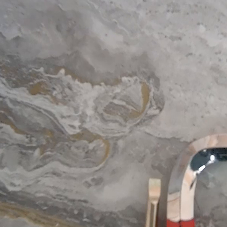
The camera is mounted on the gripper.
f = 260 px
Which is nearer to the camera, would you say: the spot at pixel (210, 59) or the spot at pixel (14, 17)? The spot at pixel (210, 59)
Is the distance from the camera to the spot at pixel (10, 20) smaller than the distance from the camera to the spot at pixel (137, 217)? No
Could you estimate how far the spot at pixel (86, 14) is from the camera in centimetres? Approximately 12.3 centimetres
